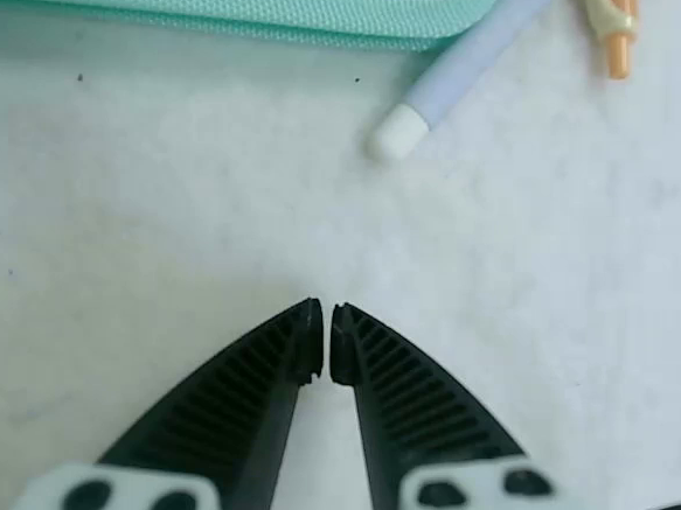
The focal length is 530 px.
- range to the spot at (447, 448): 9 centimeters
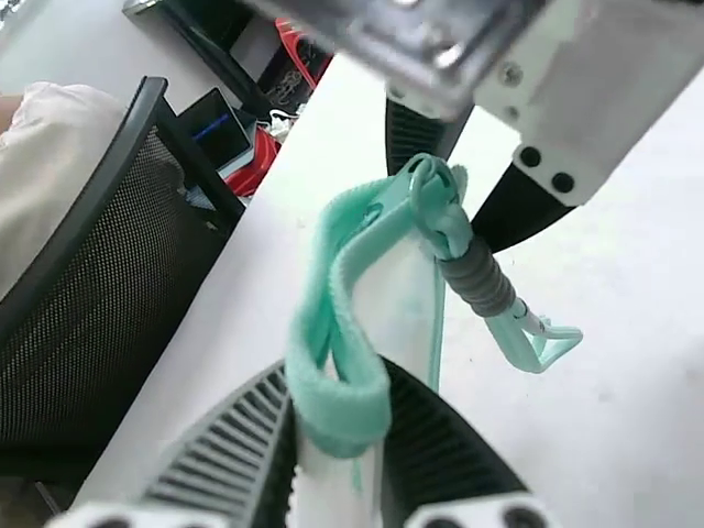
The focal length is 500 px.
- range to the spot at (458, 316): 36 centimeters
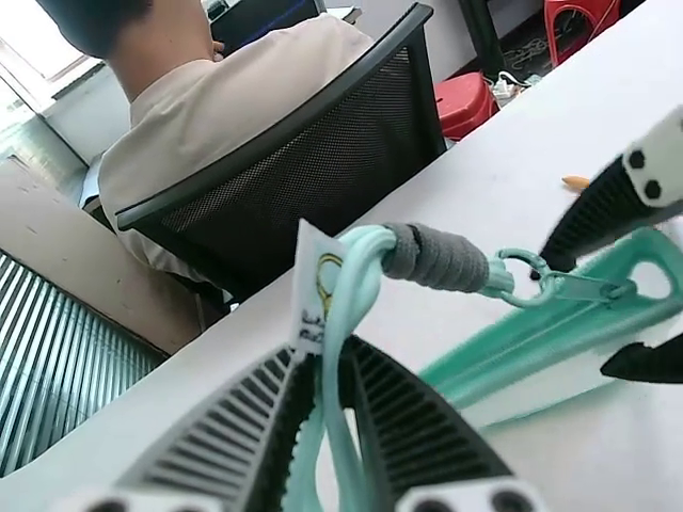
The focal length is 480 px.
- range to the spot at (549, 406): 35 centimeters
